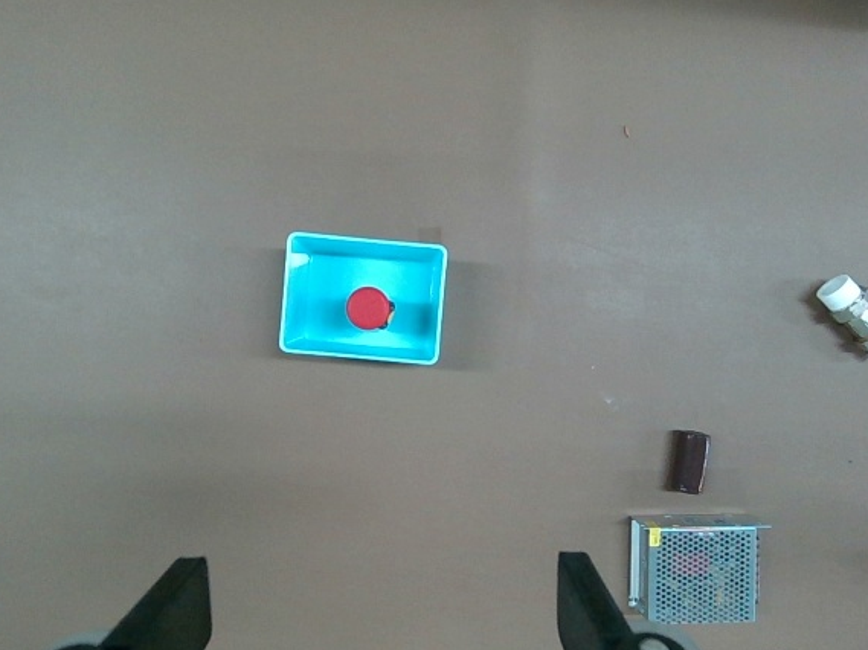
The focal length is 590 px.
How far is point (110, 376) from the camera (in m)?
0.602
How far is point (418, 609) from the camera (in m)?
0.622
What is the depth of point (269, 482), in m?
0.612
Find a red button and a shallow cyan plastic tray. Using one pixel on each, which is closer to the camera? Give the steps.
Red button: pixel (369, 308), depth: about 53.4 cm
Shallow cyan plastic tray: pixel (325, 266), depth: about 60.3 cm
Compare the depths: 53.4 < 60.3
Closer: red button
